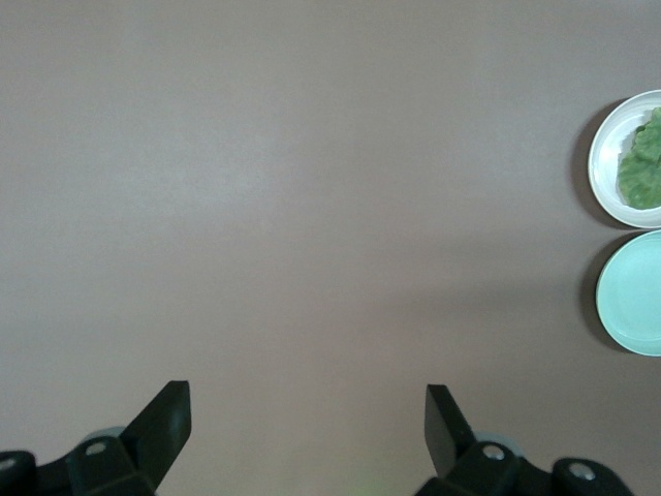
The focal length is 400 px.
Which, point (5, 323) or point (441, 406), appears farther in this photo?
point (5, 323)

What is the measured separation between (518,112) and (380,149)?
0.215 meters

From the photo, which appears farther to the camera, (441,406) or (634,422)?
(634,422)

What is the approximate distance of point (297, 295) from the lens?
63.5cm

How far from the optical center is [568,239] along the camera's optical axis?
62.0cm

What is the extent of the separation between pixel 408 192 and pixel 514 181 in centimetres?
16.4

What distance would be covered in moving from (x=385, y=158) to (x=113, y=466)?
1.843ft

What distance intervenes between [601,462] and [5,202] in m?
1.056

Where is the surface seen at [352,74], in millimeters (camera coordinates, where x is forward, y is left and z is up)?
(593, -28, 264)

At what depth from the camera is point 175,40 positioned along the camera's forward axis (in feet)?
1.932

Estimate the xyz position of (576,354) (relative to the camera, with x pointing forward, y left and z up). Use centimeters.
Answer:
(64.4, -39.4, -16.6)

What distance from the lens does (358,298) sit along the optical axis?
635mm

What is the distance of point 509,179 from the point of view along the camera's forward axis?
0.610 m

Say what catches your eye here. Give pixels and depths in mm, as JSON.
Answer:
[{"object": "lettuce", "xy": [641, 165], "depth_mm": 588}, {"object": "beige plate", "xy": [604, 165], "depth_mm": 597}]

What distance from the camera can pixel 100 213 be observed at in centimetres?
62.2

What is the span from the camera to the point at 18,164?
613mm

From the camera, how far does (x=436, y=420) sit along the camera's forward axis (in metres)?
0.134

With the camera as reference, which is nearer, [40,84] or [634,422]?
[40,84]
